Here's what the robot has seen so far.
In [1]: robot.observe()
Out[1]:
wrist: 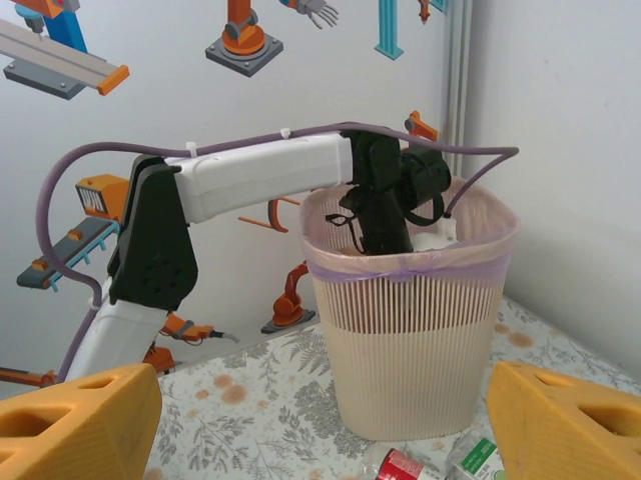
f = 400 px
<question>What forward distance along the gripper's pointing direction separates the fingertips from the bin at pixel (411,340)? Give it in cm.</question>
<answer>roughly 27.4 cm</answer>
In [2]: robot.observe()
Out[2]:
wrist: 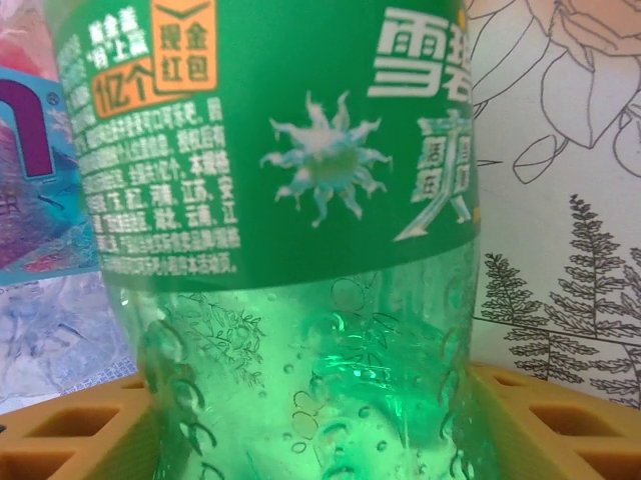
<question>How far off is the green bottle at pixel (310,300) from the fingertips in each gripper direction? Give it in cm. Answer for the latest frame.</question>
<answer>left by 0.2 cm, up by 3.9 cm and back by 2.2 cm</answer>
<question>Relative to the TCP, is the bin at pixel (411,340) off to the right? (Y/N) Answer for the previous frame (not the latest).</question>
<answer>Y</answer>
